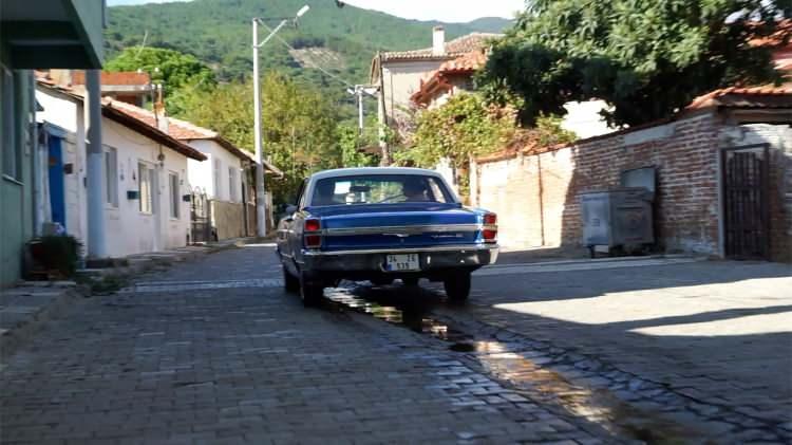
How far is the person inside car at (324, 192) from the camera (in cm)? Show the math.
Edge pixels: (311, 202), (340, 202)
Actual size ≈ 34.4 cm
Size in the image = 340 - 311 = 29 px
Focal length ≈ 920 px
Depth = focal length × actual size / size in the image = 920 × 34.4 / 29 = 1091.3 cm
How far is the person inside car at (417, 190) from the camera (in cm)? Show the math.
Edge pixels: (401, 190), (429, 190)
Actual size ≈ 33.2 cm
Size in the image = 429 - 401 = 28 px
Depth = focal length × actual size / size in the image = 920 × 33.2 / 28 = 1090.9 cm
